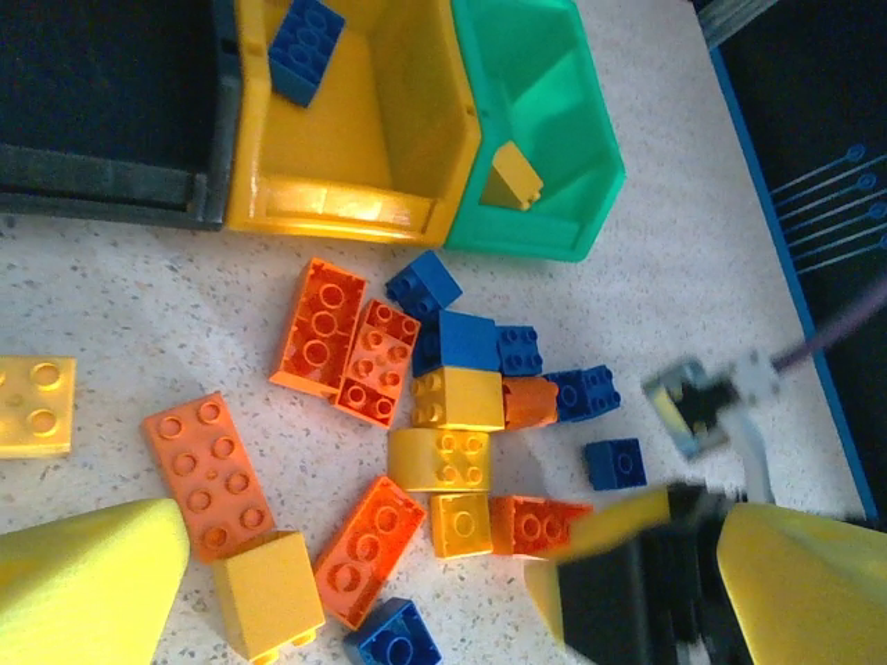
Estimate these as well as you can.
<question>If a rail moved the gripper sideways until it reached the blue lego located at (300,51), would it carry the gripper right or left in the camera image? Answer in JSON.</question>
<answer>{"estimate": "left"}</answer>
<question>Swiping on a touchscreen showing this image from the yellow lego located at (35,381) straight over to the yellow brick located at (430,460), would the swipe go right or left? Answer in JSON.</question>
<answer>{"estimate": "right"}</answer>
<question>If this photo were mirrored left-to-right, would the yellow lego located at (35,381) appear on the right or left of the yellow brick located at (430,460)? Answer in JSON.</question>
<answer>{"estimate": "right"}</answer>
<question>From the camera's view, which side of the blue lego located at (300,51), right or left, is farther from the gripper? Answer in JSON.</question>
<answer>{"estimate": "left"}</answer>
